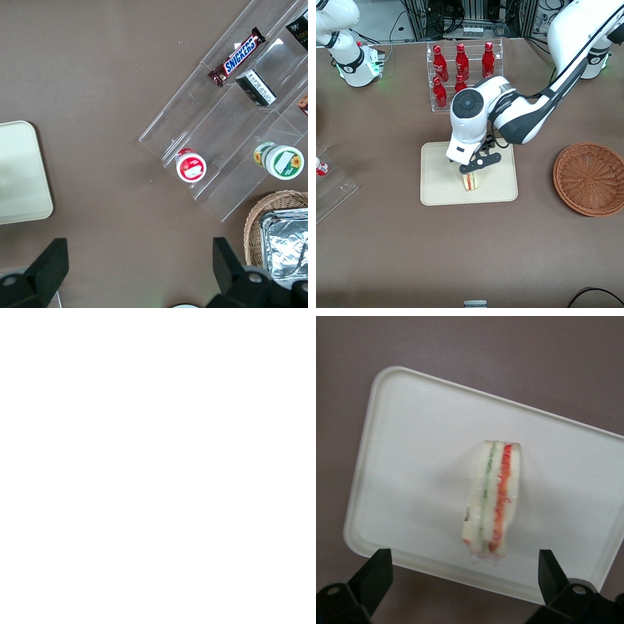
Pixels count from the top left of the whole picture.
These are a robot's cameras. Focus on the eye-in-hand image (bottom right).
At what distance from the camera does the tray @ (407, 432) appear, in centimetres? -> 33.6
Quick check: how far is the tray @ (407, 432) from the spot at pixel (494, 342), in centimetres? -> 15.9
Give me the range from the camera to the spot at pixel (397, 539). (Unit: centimetres) -> 36.6
Relative to the camera, is the spot at pixel (494, 342) farther off than the spot at pixel (590, 602)? -> Yes
What distance separates the spot at pixel (385, 352) from the spot at pixel (590, 602), in centimetres? -> 34.2
So how far away from us is the spot at pixel (610, 500) in this picture, in centimetres? -> 32.9
